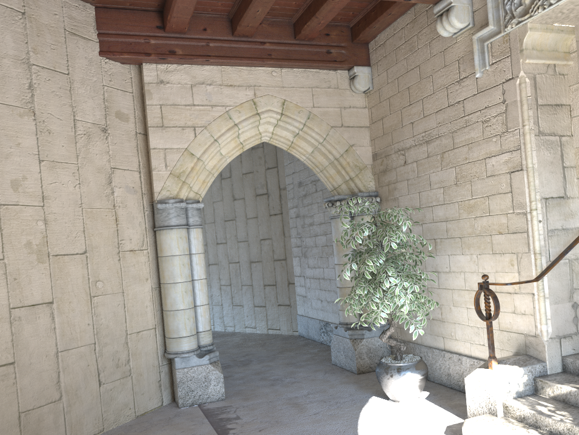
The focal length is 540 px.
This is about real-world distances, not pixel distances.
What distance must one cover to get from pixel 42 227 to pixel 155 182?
1.09 metres

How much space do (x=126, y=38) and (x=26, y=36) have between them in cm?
84

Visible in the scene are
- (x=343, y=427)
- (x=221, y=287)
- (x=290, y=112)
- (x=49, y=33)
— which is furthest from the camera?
(x=221, y=287)

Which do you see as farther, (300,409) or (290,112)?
(290,112)

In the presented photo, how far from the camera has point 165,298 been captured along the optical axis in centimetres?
456

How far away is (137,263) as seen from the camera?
14.8 ft

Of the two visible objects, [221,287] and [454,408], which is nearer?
[454,408]

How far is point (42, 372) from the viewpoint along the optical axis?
362 cm

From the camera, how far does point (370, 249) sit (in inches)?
167

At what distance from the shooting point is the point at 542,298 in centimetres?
341

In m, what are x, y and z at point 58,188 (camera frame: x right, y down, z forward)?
(-1.67, -0.21, 3.92)

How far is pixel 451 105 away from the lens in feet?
13.6

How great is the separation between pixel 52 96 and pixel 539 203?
3.46 metres

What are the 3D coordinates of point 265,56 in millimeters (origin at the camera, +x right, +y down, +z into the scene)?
(-211, -1445, 4917)

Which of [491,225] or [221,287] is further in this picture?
[221,287]

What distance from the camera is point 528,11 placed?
11.1ft

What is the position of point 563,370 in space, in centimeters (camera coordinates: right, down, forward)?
(178, 99, 340)

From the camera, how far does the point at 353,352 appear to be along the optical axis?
5076 millimetres

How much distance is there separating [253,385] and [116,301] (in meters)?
1.56

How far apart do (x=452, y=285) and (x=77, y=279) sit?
2881 mm

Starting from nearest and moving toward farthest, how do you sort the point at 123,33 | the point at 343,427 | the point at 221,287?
the point at 343,427 → the point at 123,33 → the point at 221,287

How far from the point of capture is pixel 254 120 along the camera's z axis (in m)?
4.96

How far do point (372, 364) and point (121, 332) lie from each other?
2.35m
